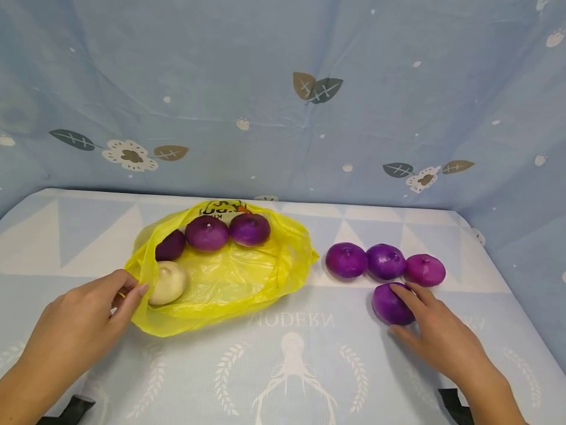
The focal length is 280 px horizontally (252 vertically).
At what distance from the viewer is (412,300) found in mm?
439

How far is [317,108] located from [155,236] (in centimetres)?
34.1

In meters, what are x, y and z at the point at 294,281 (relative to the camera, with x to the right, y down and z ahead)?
(0.018, 0.124, 0.450)

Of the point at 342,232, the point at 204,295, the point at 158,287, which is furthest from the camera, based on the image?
the point at 342,232

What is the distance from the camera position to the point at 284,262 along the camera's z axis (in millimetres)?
520

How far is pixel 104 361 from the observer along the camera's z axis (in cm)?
39.1

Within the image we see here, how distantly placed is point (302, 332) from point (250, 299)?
0.106 m

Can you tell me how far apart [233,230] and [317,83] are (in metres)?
0.317

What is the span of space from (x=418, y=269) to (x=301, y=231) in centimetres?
25.3

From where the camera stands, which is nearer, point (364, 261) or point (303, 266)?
point (303, 266)

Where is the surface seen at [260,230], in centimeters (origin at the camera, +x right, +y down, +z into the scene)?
(-4.3, 3.7, 52.9)

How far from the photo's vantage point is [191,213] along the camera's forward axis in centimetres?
43.0

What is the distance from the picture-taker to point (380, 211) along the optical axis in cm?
69.7

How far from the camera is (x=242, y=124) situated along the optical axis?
0.470 meters

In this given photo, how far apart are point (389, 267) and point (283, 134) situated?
0.339 meters

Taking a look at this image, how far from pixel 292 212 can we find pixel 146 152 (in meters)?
0.319

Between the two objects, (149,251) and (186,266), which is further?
(186,266)

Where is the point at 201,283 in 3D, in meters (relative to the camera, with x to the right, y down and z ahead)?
(-0.143, 0.138, 0.486)

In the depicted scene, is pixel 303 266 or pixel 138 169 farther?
pixel 138 169

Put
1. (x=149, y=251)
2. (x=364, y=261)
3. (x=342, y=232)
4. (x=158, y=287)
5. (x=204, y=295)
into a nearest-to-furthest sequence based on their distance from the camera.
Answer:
(x=149, y=251)
(x=158, y=287)
(x=204, y=295)
(x=364, y=261)
(x=342, y=232)

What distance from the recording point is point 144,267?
368 mm

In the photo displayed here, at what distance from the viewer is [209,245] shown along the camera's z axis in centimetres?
50.1

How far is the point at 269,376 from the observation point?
0.414 metres
